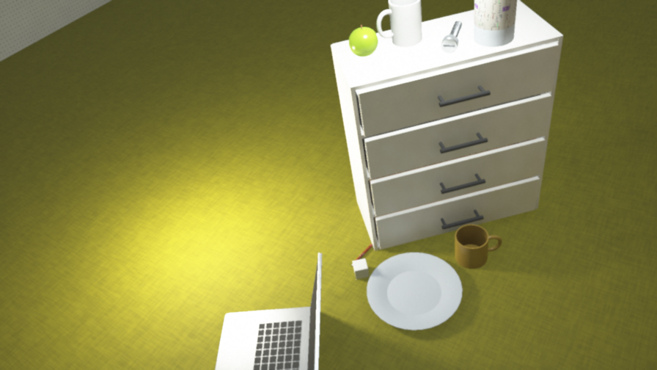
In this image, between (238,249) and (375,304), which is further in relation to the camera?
(238,249)

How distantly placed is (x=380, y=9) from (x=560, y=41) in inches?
63.10

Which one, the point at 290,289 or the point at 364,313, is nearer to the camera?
the point at 364,313

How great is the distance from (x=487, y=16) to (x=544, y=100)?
265 mm

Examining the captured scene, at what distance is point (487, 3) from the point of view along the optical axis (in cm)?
111.0

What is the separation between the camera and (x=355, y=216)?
160.4 cm

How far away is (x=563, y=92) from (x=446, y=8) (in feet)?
2.84

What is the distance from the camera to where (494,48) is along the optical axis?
1.17 metres

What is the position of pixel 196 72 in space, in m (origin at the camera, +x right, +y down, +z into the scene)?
(-0.614, -0.522, 2.457)

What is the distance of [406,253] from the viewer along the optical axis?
1442 mm

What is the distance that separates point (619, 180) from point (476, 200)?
1.530 ft

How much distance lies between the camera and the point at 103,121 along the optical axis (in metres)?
2.26

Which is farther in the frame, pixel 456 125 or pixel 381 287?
pixel 381 287

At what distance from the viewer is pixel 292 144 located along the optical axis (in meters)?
1.92

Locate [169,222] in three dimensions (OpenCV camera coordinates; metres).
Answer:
(-0.513, 0.122, 1.714)

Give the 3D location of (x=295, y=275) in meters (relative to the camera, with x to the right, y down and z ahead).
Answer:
(-0.090, 0.251, 1.470)

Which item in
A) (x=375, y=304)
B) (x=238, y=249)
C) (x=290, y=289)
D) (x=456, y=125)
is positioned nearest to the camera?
(x=456, y=125)

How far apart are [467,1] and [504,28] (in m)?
1.54

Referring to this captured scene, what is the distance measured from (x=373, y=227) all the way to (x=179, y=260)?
59.7cm

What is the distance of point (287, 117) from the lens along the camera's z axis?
81.15 inches

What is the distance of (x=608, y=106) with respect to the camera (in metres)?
1.80

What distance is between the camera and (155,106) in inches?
89.76

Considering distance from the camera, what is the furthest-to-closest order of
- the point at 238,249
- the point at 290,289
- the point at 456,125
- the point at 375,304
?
the point at 238,249 → the point at 290,289 → the point at 375,304 → the point at 456,125
